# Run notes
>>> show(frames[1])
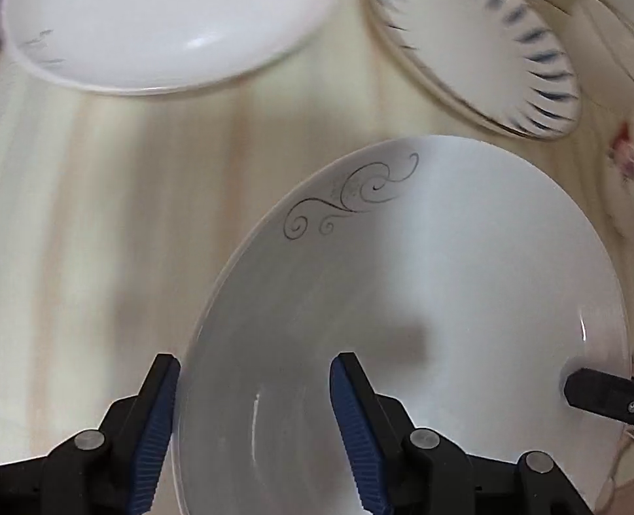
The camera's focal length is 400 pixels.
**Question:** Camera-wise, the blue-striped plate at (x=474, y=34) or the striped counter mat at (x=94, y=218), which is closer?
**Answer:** the striped counter mat

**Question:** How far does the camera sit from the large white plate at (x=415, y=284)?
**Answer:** 16.8 cm

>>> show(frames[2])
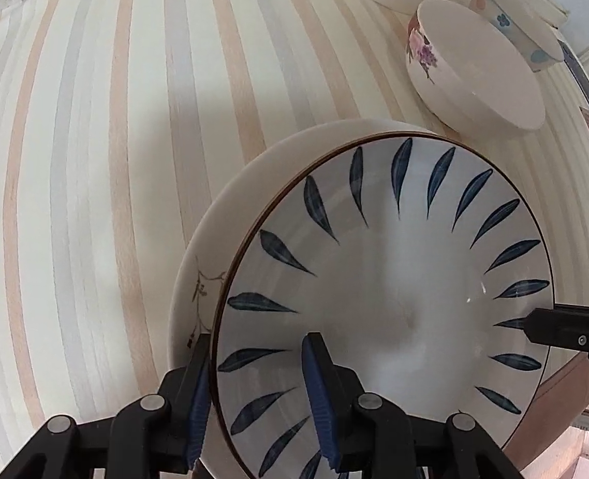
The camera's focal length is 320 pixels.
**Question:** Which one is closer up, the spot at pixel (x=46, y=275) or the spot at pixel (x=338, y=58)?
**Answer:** the spot at pixel (x=46, y=275)

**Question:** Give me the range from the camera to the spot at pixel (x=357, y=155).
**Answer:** 11.5 cm

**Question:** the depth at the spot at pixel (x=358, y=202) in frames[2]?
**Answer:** 12.8 cm

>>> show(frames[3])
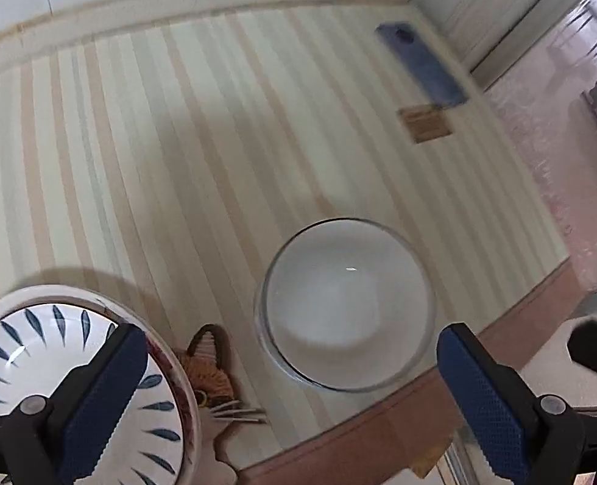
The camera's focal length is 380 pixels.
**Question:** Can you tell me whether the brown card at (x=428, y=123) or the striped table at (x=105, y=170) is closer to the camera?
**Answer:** the striped table

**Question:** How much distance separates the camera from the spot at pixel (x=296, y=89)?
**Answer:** 39.0 cm

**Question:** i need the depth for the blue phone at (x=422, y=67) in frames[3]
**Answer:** 46.1 cm

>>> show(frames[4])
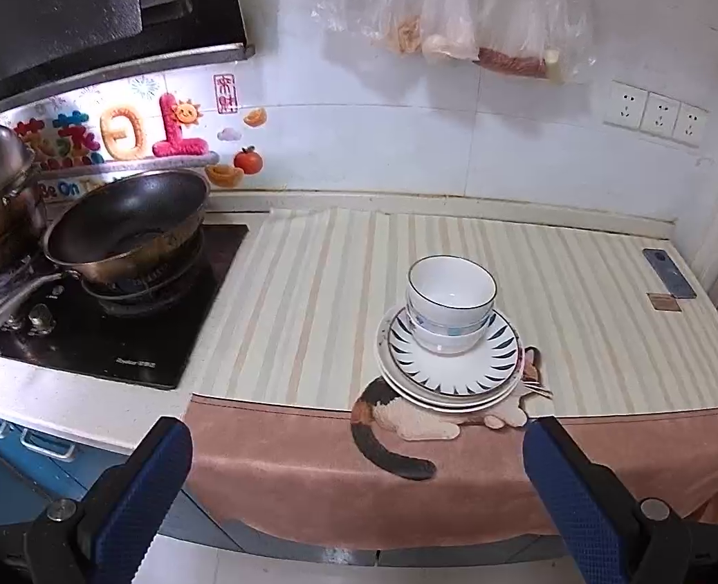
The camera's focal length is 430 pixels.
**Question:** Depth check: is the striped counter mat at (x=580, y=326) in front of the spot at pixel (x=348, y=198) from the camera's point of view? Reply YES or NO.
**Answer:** YES

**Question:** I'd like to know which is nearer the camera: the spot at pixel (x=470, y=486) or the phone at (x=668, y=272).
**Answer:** the spot at pixel (x=470, y=486)

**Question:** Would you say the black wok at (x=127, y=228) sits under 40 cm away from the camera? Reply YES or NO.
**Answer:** NO

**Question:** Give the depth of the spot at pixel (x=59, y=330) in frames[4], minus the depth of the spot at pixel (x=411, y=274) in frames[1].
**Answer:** 44.7 cm

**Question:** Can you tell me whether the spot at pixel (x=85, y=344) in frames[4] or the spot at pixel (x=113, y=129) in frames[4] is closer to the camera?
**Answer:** the spot at pixel (x=85, y=344) in frames[4]

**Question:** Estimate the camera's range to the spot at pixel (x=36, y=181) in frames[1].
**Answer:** 17.4 cm

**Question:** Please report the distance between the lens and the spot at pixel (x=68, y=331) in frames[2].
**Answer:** 13.5 cm

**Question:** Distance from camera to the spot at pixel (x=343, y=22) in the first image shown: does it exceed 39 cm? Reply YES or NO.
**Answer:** NO

